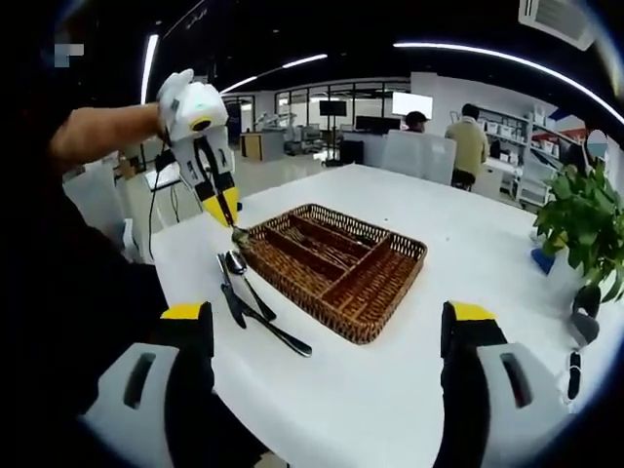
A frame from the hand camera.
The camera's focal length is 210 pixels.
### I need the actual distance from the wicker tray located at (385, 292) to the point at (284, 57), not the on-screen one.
5.32 m.

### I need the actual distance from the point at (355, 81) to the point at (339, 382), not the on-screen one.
6.16 m.

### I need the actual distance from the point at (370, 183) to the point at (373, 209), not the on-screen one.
0.28 m.

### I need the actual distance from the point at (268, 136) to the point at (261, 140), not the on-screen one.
0.24 m.

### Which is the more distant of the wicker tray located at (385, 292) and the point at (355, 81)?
The point at (355, 81).

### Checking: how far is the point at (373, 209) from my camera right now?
0.68 m.

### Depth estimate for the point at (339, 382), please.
0.20 m.

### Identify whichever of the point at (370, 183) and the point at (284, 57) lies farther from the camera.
The point at (284, 57).

